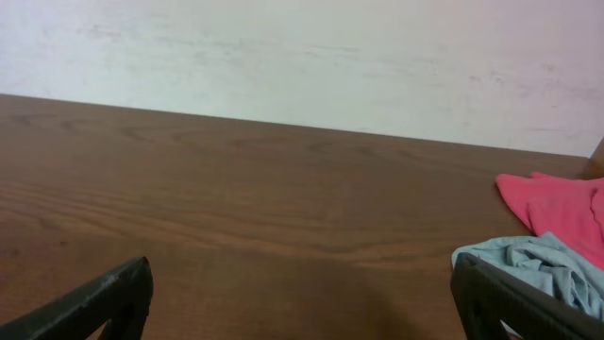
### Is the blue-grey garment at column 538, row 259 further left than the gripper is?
no

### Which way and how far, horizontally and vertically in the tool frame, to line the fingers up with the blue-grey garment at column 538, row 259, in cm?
right 22.7 cm and down 12.7 cm

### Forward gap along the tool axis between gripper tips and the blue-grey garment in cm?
15.7 cm

